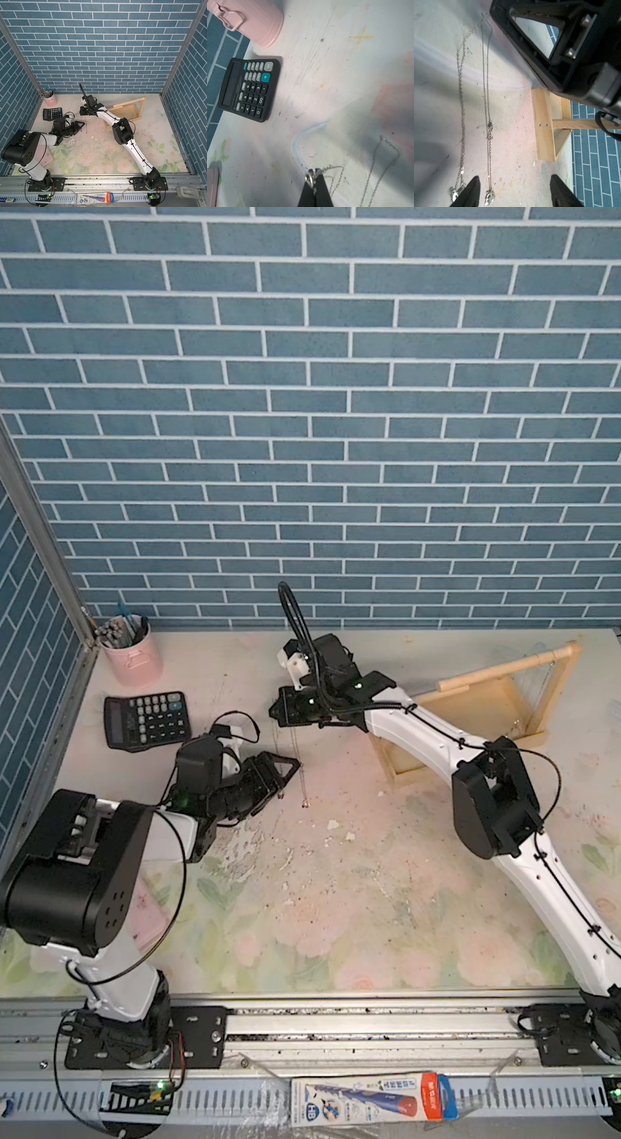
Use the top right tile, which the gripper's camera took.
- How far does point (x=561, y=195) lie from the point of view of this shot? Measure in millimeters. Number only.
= 67
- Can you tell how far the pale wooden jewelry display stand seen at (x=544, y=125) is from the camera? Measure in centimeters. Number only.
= 24
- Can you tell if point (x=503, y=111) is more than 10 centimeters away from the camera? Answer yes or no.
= yes
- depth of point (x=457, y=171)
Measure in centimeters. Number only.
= 10
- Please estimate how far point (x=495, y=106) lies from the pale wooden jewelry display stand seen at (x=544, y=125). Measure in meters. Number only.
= 0.13
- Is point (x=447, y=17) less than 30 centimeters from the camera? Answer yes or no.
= yes
